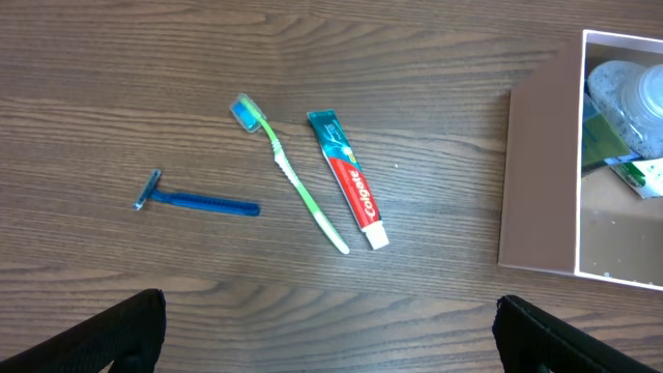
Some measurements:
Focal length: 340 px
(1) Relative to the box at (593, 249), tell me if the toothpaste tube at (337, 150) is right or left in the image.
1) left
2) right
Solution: 1
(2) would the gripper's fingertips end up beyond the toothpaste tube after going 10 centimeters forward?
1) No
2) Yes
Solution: 1
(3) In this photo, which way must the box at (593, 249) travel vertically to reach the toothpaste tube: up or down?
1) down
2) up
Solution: 2
